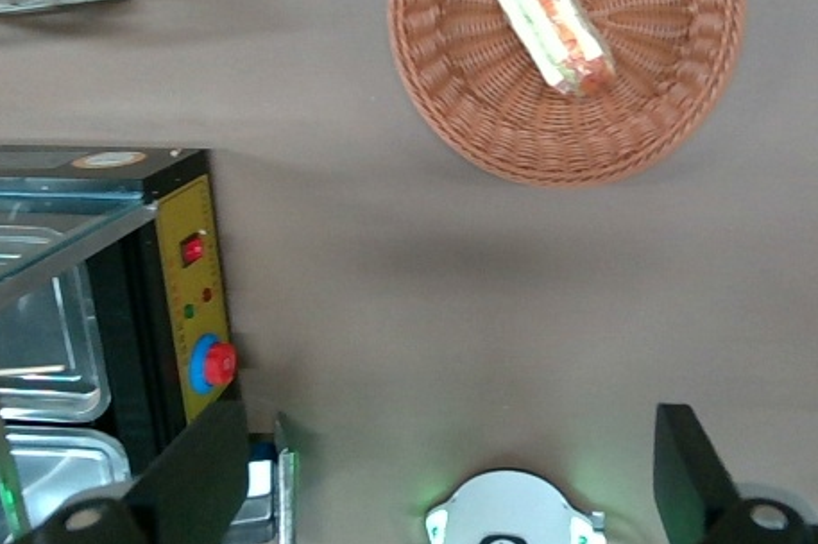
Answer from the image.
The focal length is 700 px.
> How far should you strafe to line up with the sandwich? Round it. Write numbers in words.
Right by two inches
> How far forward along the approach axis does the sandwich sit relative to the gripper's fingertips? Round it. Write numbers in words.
Sixteen inches
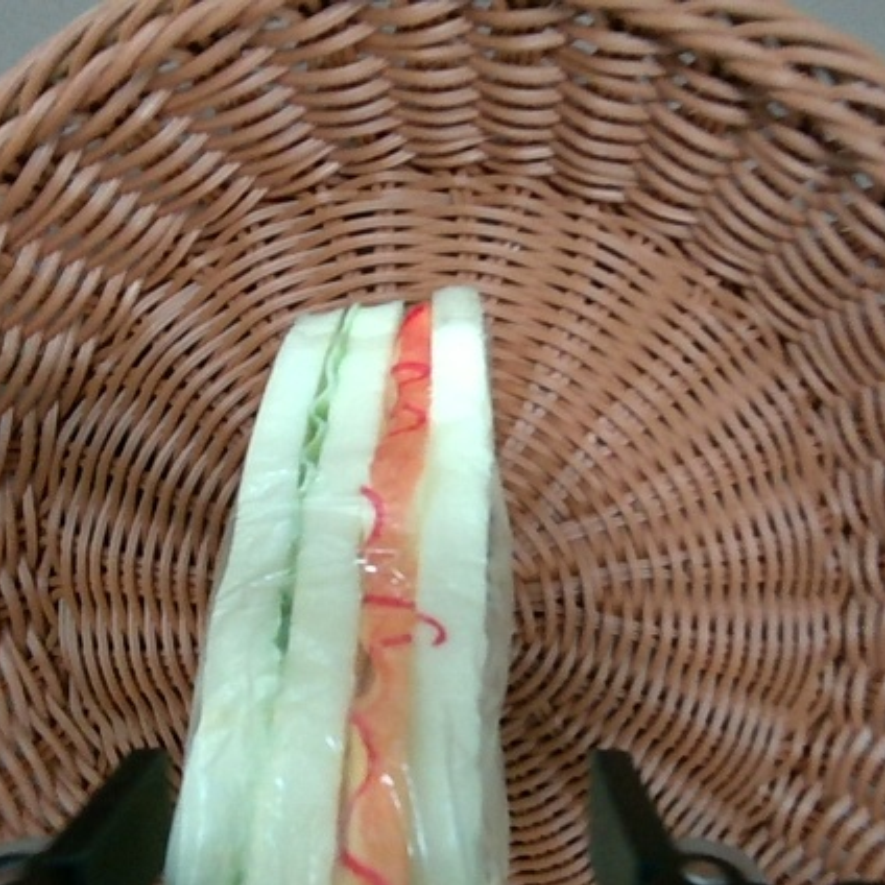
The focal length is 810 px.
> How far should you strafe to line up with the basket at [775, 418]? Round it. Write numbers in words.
Right by four inches
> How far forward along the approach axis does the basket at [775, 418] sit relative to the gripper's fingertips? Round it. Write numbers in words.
Two inches
